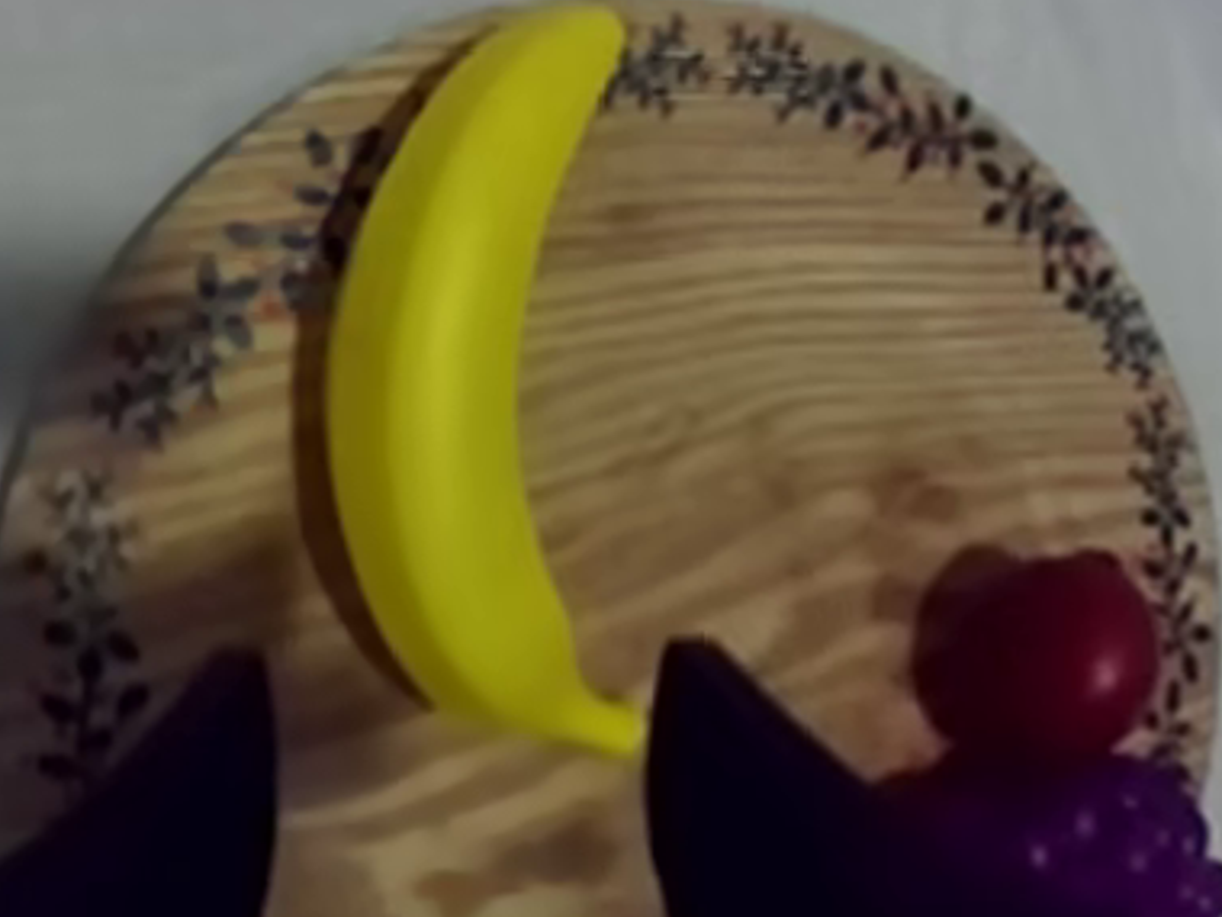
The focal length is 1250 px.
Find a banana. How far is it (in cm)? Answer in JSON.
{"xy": [442, 259], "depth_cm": 22.2}
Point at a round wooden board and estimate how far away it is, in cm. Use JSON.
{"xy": [847, 390], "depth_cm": 29.3}
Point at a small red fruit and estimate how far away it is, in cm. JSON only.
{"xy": [1037, 683], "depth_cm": 26.3}
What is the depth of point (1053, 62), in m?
0.329
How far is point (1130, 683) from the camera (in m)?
0.257
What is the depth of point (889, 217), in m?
0.294
